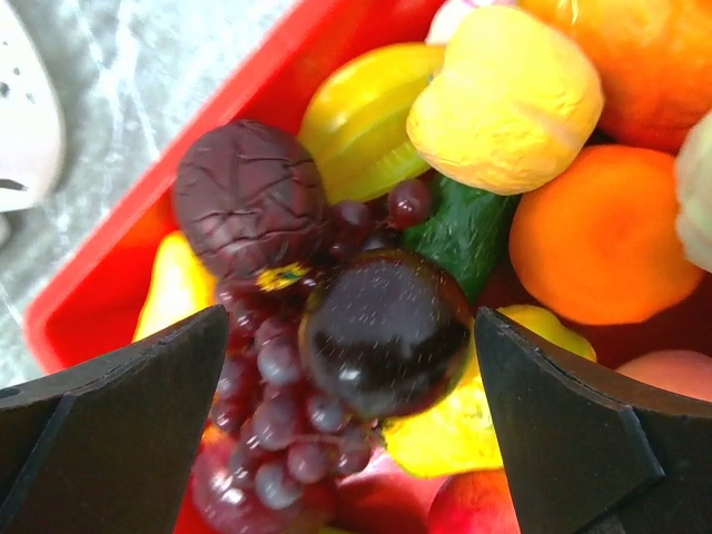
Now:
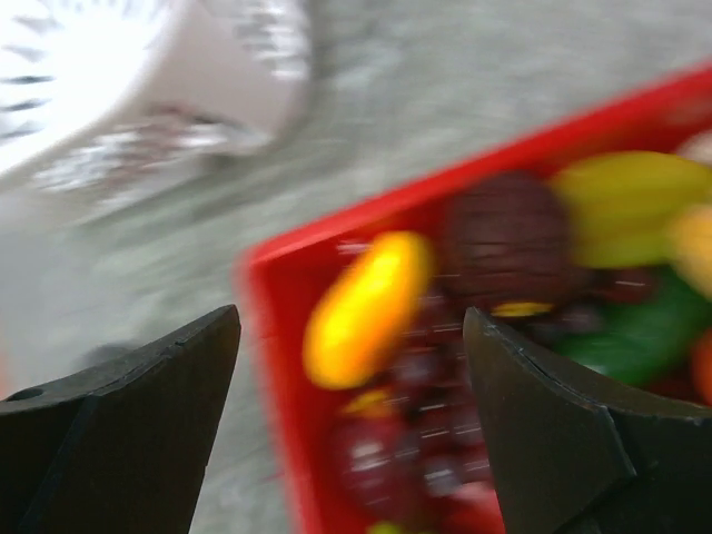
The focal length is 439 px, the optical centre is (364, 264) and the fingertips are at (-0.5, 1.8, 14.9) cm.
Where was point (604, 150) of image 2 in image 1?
[346, 59]
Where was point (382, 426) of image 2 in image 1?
[219, 448]
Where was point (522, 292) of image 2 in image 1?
[271, 257]
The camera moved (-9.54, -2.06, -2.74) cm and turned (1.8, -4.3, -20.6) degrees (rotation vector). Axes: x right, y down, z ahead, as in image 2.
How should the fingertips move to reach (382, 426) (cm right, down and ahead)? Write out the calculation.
Same point in image 1: (219, 448)
Lens distortion: small
Without the rotation = (219, 448) rotated by (-1.8, 4.3, 20.6) degrees = (196, 403)
Shift in x = 196 - 382 = -186 px
Pixels from centre = 196 - 364 = -168 px
Depth = (focal length · move right - pixels from centre · move ahead) / shift = (439 · (-9.54) - (-168) · (-2.74)) / (-186) = (-4188.06 - 460.32) / (-186) = -4648.38 / (-186) = 25.0 cm
Right of the camera = (x - centre x) · depth / focal length = (382 - 364) · 25.0 / 439 = 1.0 cm
Down from the camera = (y - centre y) · depth / focal length = (426 - 264) · 25.0 / 439 = 9.2 cm
Offset = (right, down, depth) - fingertips = (1.0, 9.2, 25.0) - (-0.5, 1.8, 14.9) = (1.5, 7.4, 10.1) cm
Between the fingers? no
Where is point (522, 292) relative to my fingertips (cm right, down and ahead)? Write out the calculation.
Same point in image 1: (271, 257)
Lens distortion: small
Without the rotation = (271, 257) rotated by (-1.8, 4.3, 20.6) degrees = (310, 244)
Shift in x = 310 - 522 = -212 px
Pixels from centre = 310 - 364 = -54 px
Depth = (focal length · move right - pixels from centre · move ahead) / shift = (439 · (-9.54) - (-54) · (-2.74)) / (-212) = (-4188.06 - 147.96) / (-212) = -4336.02 / (-212) = 20.5 cm
Right of the camera = (x - centre x) · depth / focal length = (522 - 364) · 20.5 / 439 = 7.4 cm
Down from the camera = (y - centre y) · depth / focal length = (292 - 264) · 20.5 / 439 = 1.3 cm
Offset = (right, down, depth) - fingertips = (7.4, 1.3, 20.5) - (-0.5, 1.8, 14.9) = (7.9, -0.5, 5.6) cm
Between the fingers? no
